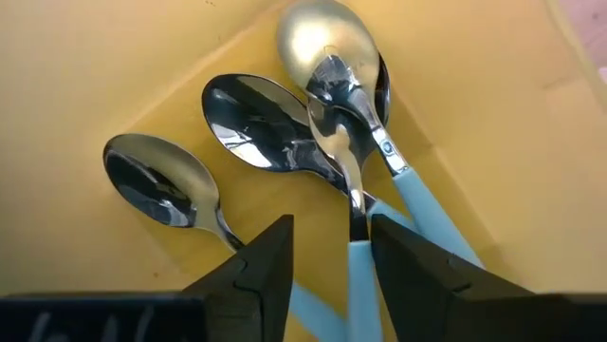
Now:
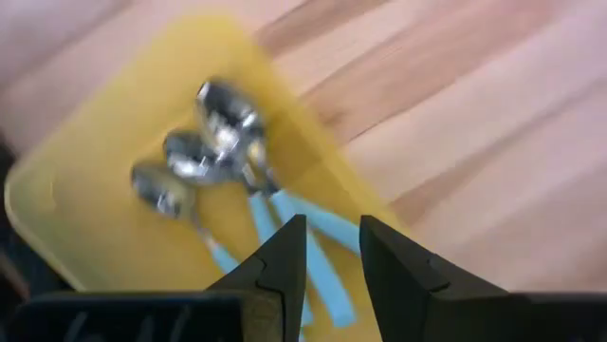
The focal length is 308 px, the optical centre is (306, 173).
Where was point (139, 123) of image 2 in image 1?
[124, 71]
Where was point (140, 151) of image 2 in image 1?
[124, 118]
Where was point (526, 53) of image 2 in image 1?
out of view
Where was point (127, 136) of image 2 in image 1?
[102, 91]
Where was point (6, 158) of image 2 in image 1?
out of view
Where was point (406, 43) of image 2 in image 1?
out of view
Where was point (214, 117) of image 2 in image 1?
moved
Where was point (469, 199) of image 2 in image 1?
out of view
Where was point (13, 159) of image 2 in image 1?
out of view
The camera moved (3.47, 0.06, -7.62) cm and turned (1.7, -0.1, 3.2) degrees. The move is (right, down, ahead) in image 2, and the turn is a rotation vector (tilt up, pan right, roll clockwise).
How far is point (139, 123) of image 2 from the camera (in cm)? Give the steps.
In image 1: (124, 71)
Lens distortion: small
Without the rotation = (124, 71) rotated by (-1.7, 0.1, -3.2) degrees = (121, 91)
Disparity in y = 91 - 123 = -32 px
Pixels from centre = 91 - 173 = -82 px
Depth = (focal length × move down - pixels from centre × move ahead) / disparity = (308 × 0.06 - (-82) × (-7.62)) / (-32) = (18.48 - 624.84) / (-32) = -606.36 / (-32) = 18.9 cm
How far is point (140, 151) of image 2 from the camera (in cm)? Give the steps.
In image 1: (124, 118)
Lens distortion: small
Without the rotation = (124, 118) rotated by (-1.7, 0.1, -3.2) degrees = (123, 138)
Disparity in x = 123 - 140 = -17 px
Pixels from centre = 123 - 306 = -183 px
Depth = (focal length × move right - pixels from centre × move ahead) / disparity = (308 × 3.47 - (-183) × (-7.62)) / (-17) = (1068.76 - 1394.46) / (-17) = -325.7 / (-17) = 19.2 cm
